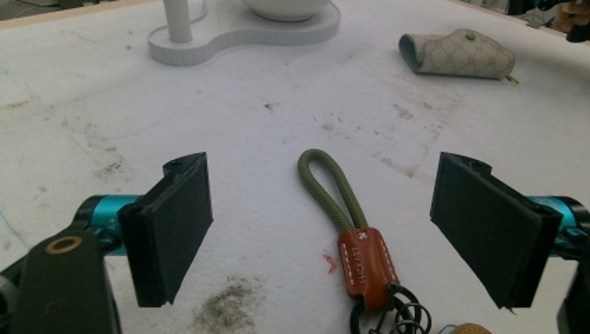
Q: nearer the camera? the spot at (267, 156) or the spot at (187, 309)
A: spot at (187, 309)
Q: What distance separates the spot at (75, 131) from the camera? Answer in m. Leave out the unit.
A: 0.196
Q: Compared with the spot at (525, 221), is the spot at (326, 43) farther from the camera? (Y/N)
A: Y
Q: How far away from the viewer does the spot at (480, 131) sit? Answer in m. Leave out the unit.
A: 0.258
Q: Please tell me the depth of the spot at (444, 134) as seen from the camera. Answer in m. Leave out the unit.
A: 0.249
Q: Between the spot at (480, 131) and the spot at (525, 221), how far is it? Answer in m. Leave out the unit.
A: 0.223
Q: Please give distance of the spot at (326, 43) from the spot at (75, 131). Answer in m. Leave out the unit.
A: 0.262
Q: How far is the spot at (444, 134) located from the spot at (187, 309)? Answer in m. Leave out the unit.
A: 0.227
